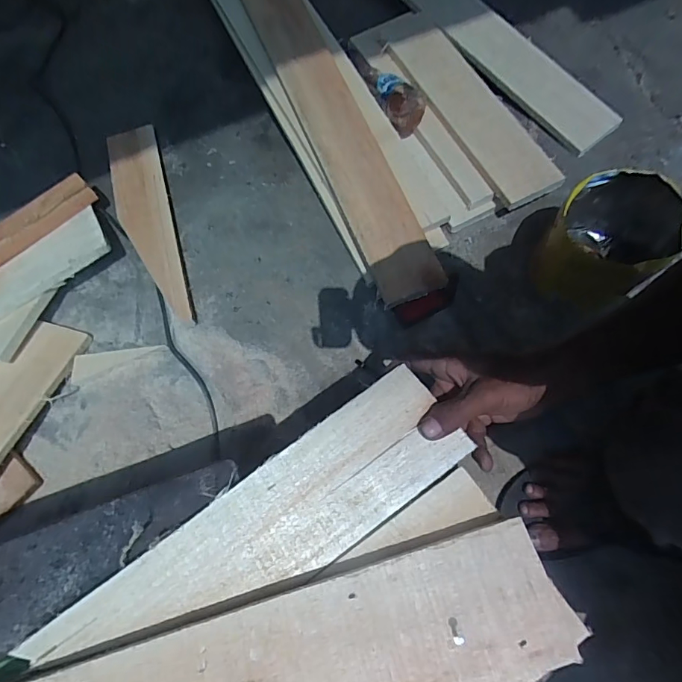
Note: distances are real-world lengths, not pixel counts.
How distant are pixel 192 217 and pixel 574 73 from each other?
71.2cm

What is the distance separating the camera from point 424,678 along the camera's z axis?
322 mm

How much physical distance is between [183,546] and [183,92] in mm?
883

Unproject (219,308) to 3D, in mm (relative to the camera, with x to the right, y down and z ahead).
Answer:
(-202, -54, 752)

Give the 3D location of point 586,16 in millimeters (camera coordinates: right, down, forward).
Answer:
(442, -583, 809)

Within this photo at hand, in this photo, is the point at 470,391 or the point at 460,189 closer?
the point at 470,391

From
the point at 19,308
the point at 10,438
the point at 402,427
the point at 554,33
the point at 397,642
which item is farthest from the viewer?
the point at 554,33

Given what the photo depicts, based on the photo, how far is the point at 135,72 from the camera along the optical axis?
93.5cm

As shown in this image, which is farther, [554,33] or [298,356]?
[554,33]

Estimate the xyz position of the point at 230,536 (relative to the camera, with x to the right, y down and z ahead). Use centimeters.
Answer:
(-9.4, 16.7, 38.5)

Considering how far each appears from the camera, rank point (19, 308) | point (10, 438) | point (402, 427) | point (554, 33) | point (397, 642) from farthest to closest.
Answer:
point (554, 33) → point (19, 308) → point (10, 438) → point (402, 427) → point (397, 642)

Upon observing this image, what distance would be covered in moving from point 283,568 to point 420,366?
0.211 metres

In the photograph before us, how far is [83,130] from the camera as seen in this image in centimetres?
91.8

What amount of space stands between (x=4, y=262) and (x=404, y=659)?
32.78 inches

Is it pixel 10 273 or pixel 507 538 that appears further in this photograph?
pixel 10 273

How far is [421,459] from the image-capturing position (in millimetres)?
391

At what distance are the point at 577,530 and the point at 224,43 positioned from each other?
104.6 cm

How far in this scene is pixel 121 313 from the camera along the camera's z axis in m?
0.770

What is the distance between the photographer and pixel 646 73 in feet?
2.538

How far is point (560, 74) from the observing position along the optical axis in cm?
77.2

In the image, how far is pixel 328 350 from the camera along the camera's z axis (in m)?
0.704

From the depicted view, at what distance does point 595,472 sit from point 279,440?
0.420m

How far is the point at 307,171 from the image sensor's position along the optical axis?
78.4 cm
